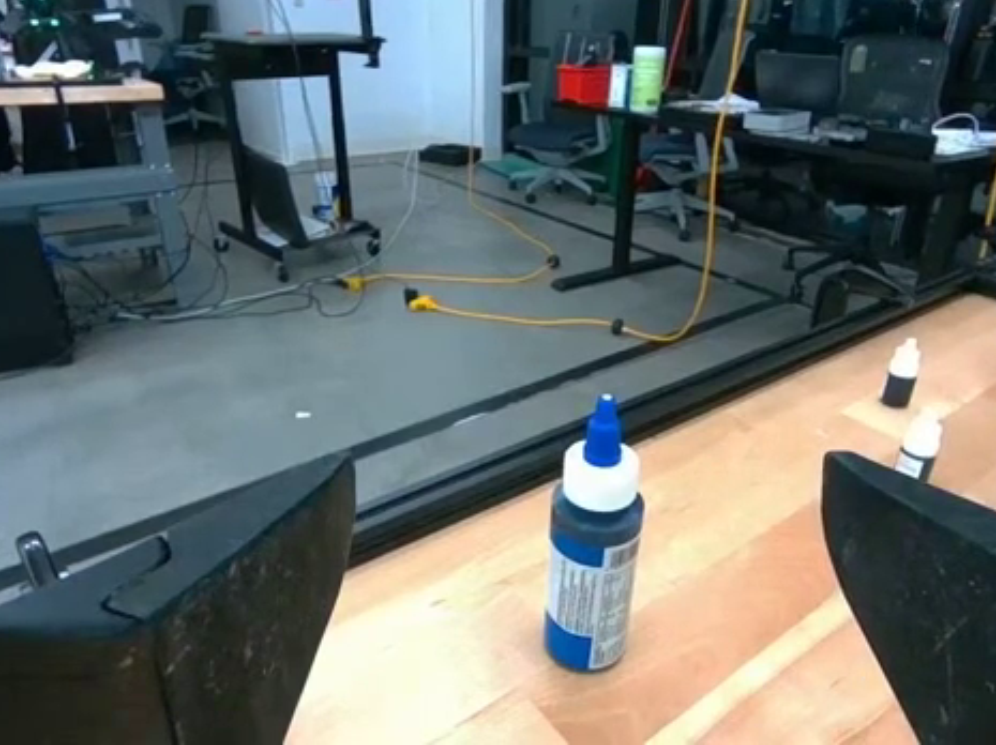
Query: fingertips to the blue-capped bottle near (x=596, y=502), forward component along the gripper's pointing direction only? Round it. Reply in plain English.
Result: Along the gripper's pointing direction, the blue-capped bottle near (x=596, y=502) lies ahead of the fingertips by 0.12 m.
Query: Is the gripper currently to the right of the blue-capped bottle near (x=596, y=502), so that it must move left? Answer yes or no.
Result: no
